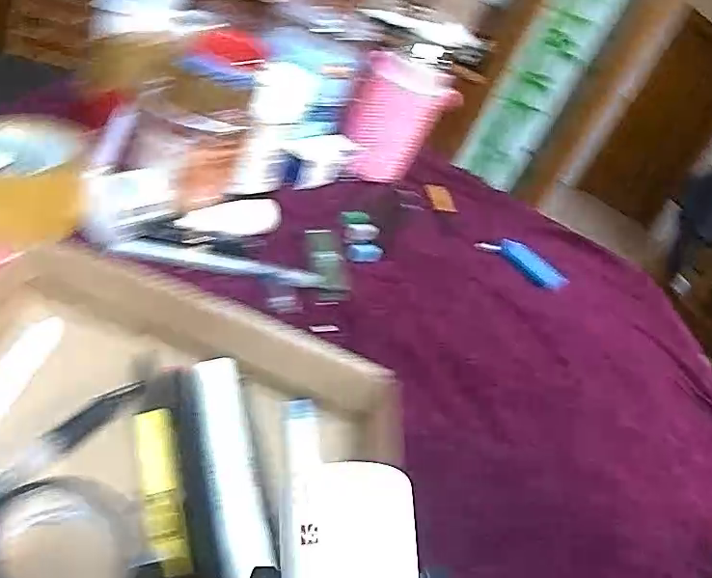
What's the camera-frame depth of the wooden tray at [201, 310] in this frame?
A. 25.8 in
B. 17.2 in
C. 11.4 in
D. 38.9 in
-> C
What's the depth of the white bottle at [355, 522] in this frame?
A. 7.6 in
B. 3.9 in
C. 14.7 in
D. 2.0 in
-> B
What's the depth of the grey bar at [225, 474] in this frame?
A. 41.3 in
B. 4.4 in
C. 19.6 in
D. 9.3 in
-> D
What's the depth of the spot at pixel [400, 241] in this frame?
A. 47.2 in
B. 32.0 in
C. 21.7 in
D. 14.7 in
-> C
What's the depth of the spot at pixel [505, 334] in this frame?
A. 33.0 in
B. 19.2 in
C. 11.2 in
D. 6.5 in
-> B
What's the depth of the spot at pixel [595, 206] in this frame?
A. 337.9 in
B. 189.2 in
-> B
